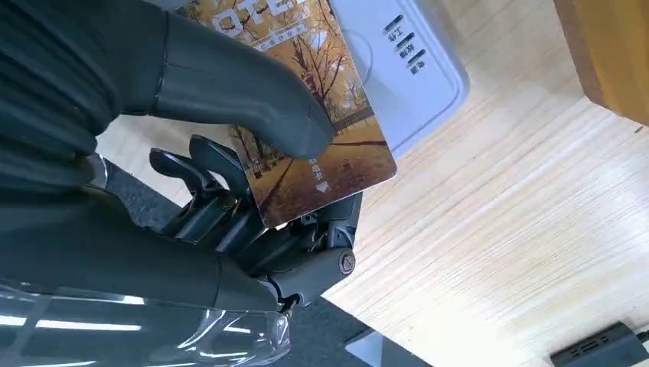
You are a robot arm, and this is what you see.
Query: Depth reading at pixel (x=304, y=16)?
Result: Around 12.0 centimetres.
